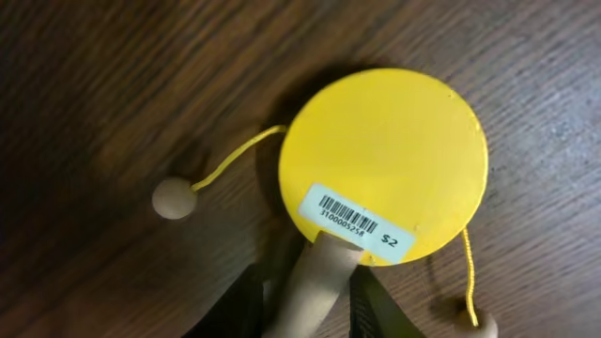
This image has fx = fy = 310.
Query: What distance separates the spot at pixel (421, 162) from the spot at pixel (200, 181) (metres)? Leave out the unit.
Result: 0.061
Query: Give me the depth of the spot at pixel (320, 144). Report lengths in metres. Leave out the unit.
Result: 0.073
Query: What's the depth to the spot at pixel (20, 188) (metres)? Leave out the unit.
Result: 0.096
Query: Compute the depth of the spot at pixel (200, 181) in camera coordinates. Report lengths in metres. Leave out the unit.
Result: 0.090
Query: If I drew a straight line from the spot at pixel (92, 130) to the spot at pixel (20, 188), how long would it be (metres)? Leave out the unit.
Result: 0.034
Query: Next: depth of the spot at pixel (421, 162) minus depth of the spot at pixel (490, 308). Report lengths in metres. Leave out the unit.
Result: -0.028
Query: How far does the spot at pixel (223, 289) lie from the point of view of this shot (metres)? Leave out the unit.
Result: 0.104
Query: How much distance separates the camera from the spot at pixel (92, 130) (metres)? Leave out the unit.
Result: 0.087
